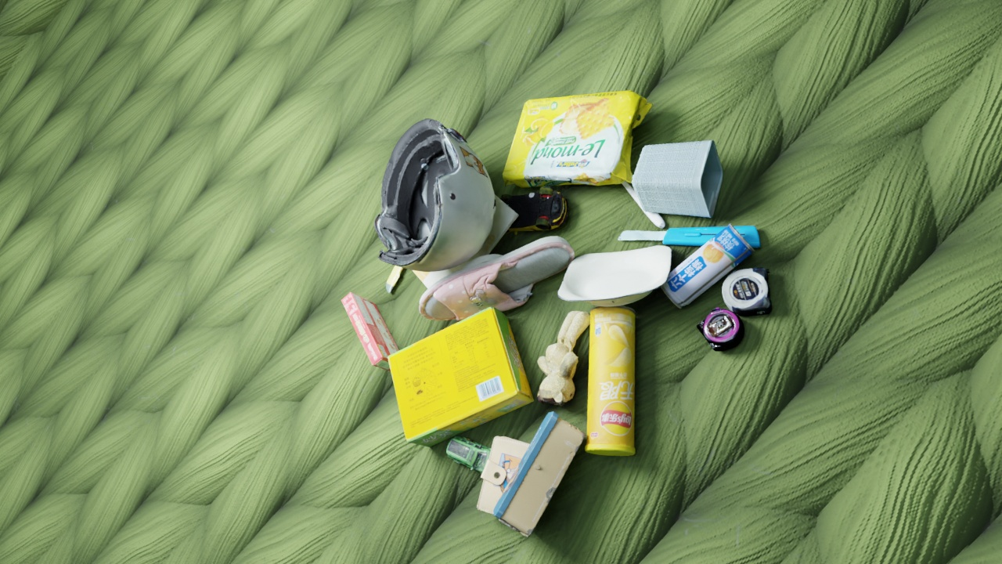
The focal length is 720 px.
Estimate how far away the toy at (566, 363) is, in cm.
110.9
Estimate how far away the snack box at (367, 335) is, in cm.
127.1
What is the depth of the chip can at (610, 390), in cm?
105.5
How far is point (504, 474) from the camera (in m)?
1.078
